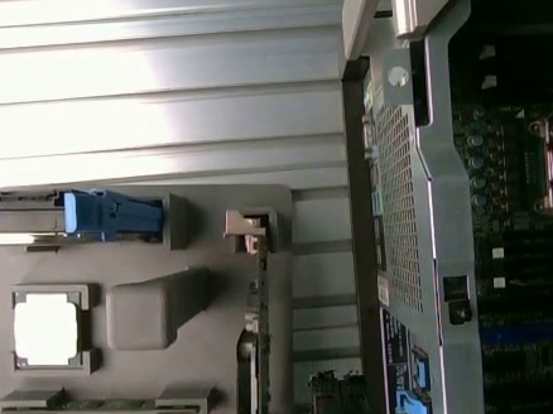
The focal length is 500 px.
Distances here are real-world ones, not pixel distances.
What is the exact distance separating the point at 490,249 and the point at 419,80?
16.0 cm

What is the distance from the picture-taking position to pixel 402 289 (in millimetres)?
264

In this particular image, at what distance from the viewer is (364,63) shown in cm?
32.3

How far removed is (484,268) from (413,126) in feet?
0.535

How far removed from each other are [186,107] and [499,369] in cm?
29.5

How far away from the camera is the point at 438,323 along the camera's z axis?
19.5 centimetres

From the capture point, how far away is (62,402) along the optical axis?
1.159 ft

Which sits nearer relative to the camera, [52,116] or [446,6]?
[446,6]

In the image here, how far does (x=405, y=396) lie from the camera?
0.777 ft

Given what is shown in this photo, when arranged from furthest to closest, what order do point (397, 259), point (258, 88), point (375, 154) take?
point (258, 88) → point (375, 154) → point (397, 259)

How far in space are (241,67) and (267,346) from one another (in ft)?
0.663

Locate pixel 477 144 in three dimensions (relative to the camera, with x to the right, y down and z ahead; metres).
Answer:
(0.139, -0.043, 0.339)

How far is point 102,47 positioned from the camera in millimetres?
384

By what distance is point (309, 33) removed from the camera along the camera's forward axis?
374 mm

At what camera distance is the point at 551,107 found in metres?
0.341

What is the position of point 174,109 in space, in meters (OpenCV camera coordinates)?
(-0.074, -0.071, 0.378)

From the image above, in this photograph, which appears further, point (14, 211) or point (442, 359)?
point (14, 211)

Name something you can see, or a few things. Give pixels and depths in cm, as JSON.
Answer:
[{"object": "gpu", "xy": [255, 345], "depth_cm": 28.8}]
